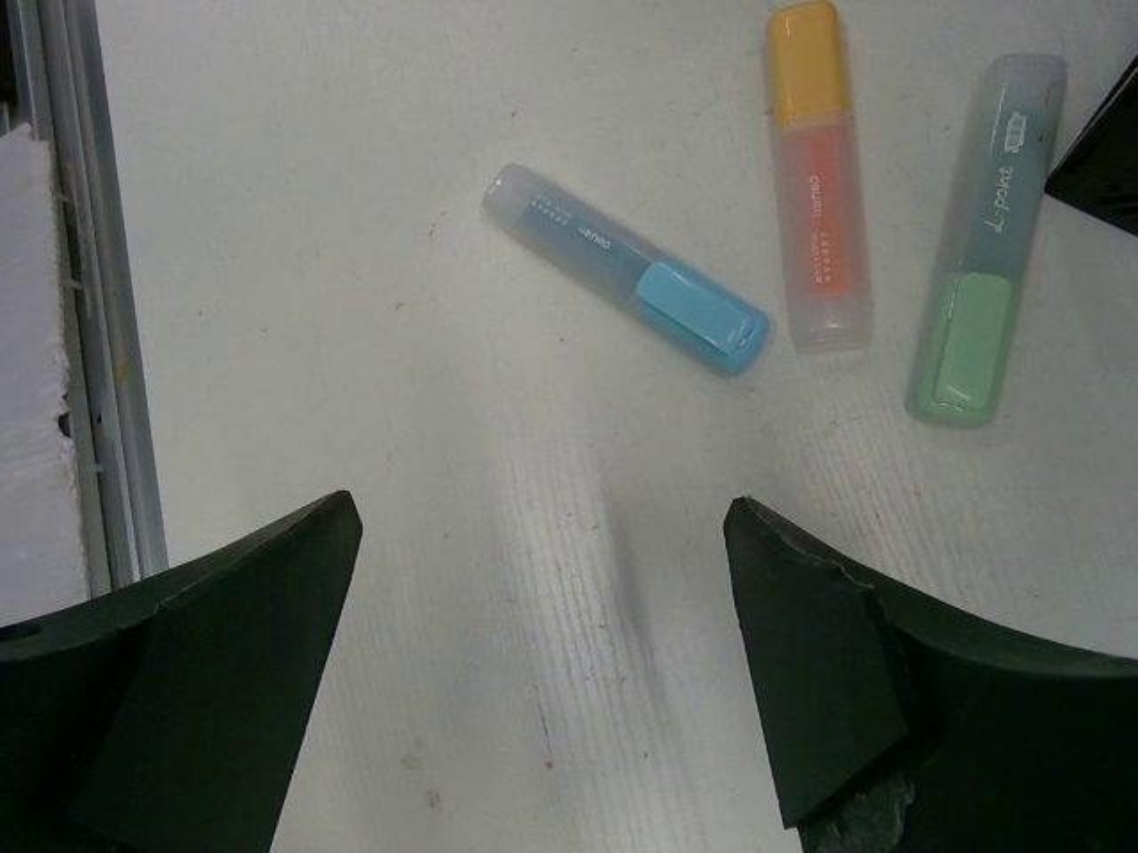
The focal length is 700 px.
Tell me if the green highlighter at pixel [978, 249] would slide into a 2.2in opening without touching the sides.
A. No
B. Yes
B
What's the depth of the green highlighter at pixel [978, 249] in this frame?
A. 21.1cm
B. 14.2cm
A
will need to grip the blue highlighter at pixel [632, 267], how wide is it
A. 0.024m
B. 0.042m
A
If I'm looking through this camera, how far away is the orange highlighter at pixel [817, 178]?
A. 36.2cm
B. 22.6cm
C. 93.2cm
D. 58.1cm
B
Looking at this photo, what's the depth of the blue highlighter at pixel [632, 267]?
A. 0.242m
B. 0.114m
A
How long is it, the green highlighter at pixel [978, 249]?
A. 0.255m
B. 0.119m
B
